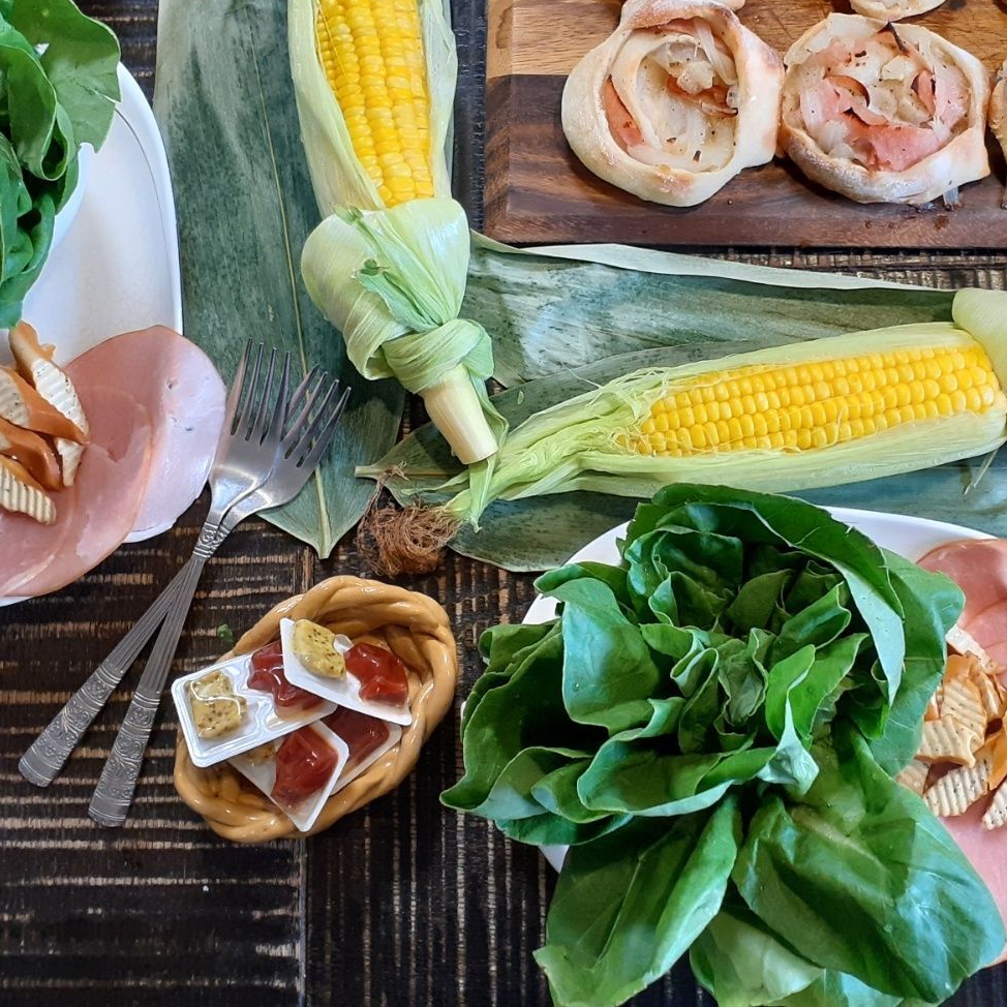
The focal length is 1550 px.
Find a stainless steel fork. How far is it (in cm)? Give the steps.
Pixel: (234, 502)
Endpoints: (92, 816), (312, 371)
Size in pixels = √((312 - 92)² + (816 - 371)²) = 496 px
True size ≈ 18.5 cm
Distance = focal length × true size / size in pixels = 1550 × 18.5 / 496 = 57.8 cm
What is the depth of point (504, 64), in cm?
61.6
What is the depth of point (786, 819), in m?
0.441
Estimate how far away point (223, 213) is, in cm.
60.7
